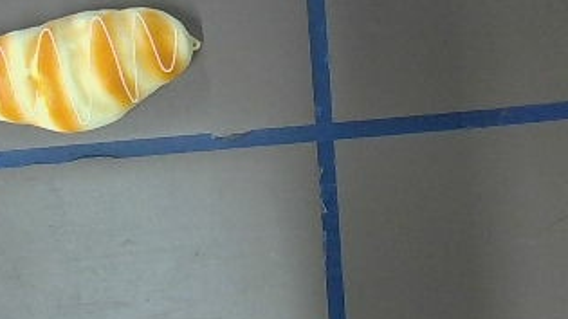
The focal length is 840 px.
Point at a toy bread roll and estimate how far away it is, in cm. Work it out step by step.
Pixel: (71, 72)
Edge pixels: (62, 18), (89, 128)
Span in pixels = sqrt((89 - 62)^2 + (128 - 18)^2) = 113 px
True span ≈ 6.0 cm
Distance = focal length * true span / span in pixels = 840 * 6.0 / 113 = 44.6 cm
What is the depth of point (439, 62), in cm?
46.9
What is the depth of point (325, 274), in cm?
49.2
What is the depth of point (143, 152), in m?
0.48
